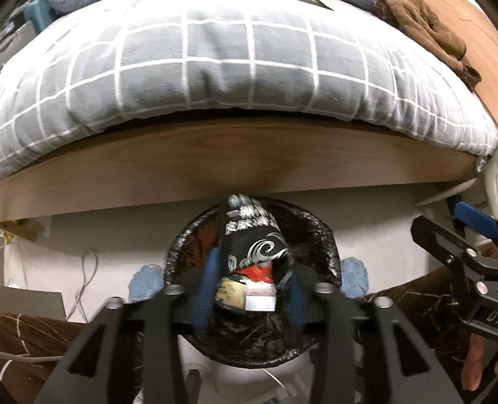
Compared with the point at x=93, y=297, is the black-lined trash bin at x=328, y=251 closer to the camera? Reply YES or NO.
YES
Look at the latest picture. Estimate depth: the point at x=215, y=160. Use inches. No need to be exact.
9 inches
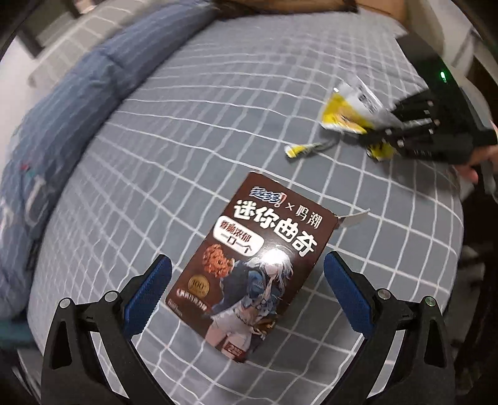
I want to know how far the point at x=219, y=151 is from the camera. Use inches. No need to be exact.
10 inches
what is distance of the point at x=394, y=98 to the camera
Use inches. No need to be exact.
9 inches
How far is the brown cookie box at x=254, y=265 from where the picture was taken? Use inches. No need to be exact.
6 inches
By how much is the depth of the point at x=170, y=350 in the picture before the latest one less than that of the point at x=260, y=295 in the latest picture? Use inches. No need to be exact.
4 inches
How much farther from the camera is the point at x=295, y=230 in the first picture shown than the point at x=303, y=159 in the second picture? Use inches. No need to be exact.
5 inches
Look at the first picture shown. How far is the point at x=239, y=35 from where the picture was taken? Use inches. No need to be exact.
4 inches
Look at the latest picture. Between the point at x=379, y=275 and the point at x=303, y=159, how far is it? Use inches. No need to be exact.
6 inches
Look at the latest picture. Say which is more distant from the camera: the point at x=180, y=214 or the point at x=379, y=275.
The point at x=180, y=214
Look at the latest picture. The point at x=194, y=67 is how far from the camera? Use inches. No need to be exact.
16 inches
